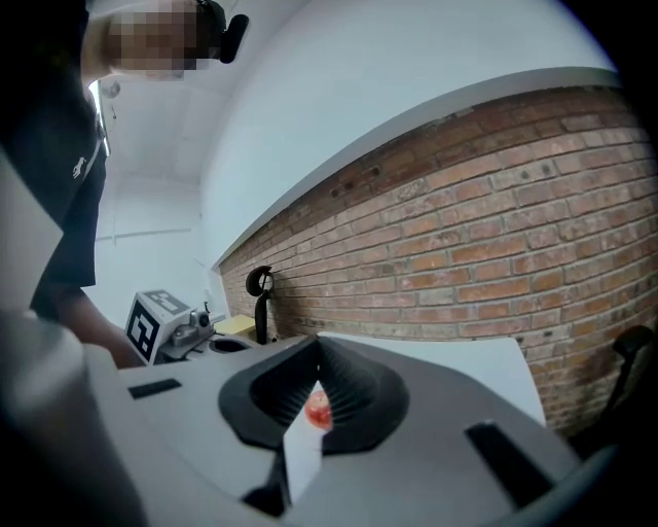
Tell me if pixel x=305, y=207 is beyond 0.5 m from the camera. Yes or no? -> yes
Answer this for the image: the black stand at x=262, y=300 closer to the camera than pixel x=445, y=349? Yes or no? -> no
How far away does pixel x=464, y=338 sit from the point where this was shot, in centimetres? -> About 36.3 cm.
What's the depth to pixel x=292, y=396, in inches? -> Pixel x=292, y=396 sits about 3.0 in away.
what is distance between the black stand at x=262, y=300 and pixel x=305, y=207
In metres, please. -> That's roughly 0.494 m.
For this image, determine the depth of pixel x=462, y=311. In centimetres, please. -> The depth is 36.9 cm.
